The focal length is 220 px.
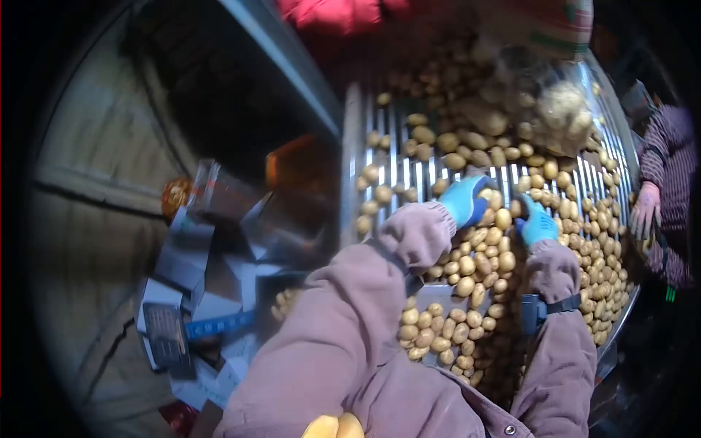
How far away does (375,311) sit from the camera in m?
0.27

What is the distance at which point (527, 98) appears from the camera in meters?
0.31

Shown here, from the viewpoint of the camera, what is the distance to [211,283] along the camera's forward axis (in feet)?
3.48

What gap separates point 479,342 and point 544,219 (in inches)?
12.11

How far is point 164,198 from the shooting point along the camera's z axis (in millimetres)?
1044

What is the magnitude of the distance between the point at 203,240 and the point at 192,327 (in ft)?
1.97

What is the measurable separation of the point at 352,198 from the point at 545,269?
0.42 metres

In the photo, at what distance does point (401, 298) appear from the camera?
0.29m

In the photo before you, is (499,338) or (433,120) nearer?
(499,338)

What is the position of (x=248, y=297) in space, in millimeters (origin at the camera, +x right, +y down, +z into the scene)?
(-672, 428, 1150)

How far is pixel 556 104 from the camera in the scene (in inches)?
10.45

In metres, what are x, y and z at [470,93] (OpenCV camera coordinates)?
(0.253, -0.308, 0.418)

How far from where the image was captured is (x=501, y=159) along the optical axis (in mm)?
438

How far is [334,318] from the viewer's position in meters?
0.25

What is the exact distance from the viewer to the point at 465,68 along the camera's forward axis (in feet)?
1.30

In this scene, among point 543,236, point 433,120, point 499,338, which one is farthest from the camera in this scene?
point 433,120

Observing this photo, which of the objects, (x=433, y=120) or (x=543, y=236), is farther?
(x=433, y=120)

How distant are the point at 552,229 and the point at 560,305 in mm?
171

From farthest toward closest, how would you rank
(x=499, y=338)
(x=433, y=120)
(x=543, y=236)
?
(x=433, y=120), (x=499, y=338), (x=543, y=236)

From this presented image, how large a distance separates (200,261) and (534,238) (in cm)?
138.4

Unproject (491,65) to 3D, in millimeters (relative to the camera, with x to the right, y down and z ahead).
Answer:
(282, -350, 340)

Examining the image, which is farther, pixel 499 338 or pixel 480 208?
pixel 499 338

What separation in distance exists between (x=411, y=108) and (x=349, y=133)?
0.19 metres
